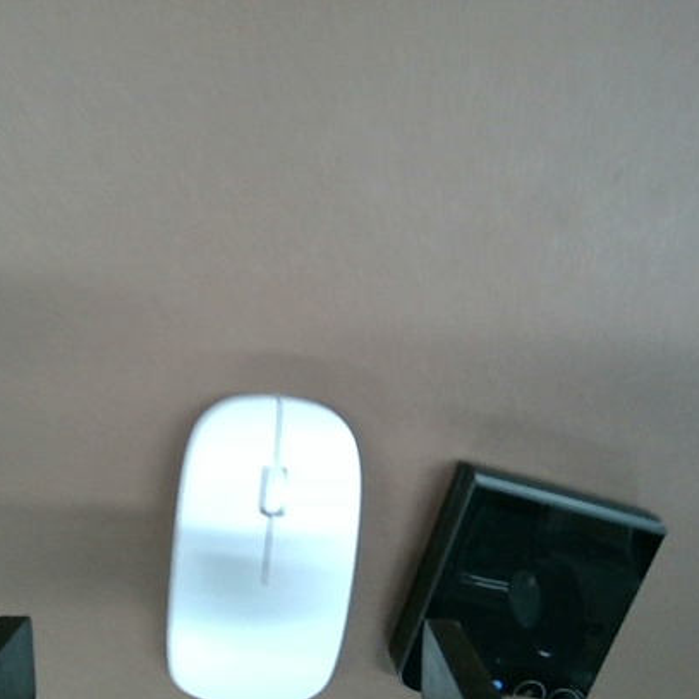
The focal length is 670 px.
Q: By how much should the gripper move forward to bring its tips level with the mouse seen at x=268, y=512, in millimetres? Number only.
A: 37
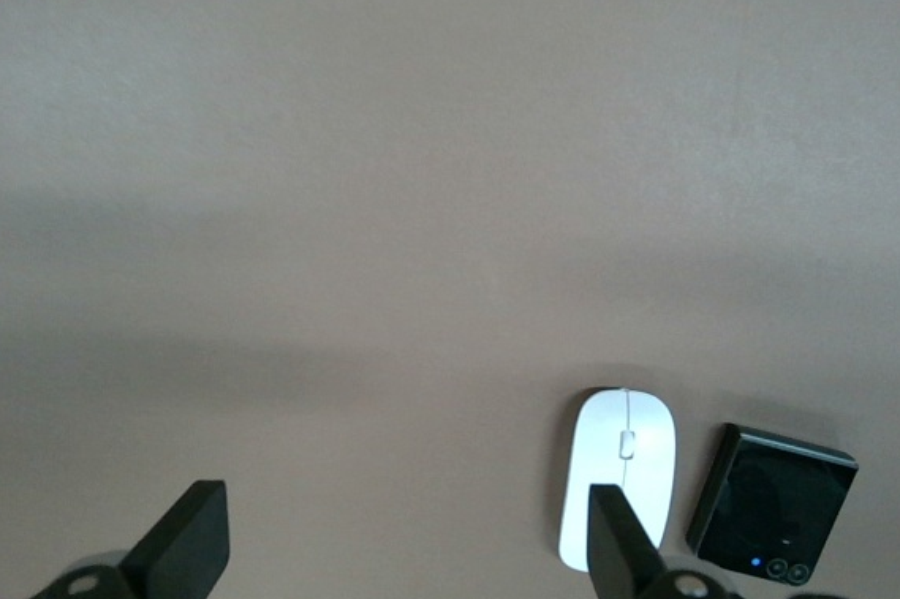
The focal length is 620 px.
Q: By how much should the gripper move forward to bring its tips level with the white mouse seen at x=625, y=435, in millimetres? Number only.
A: 159
